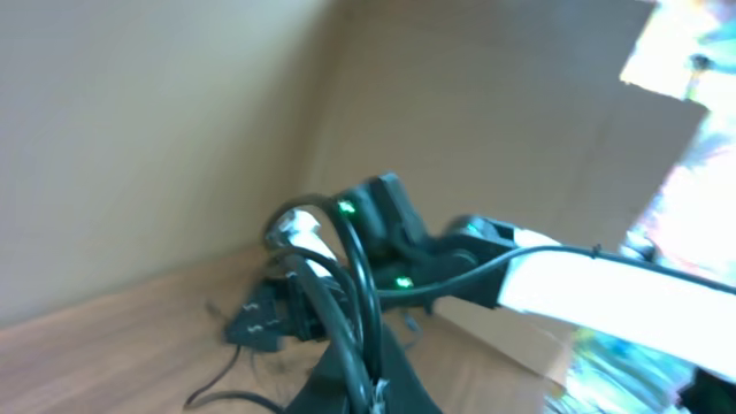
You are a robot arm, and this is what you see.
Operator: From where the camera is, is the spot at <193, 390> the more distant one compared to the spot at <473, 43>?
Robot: No.
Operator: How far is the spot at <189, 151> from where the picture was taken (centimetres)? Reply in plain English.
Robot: Around 73.5 centimeters.
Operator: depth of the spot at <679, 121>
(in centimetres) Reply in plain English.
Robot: It's roughly 68.8 centimeters from the lens.
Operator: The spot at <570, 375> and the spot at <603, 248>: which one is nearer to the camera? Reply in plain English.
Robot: The spot at <603, 248> is nearer.
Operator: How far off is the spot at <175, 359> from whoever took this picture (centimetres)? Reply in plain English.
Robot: That's 61.9 centimeters.
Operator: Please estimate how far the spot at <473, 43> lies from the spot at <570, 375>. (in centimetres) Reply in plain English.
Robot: Roughly 83.2 centimeters.
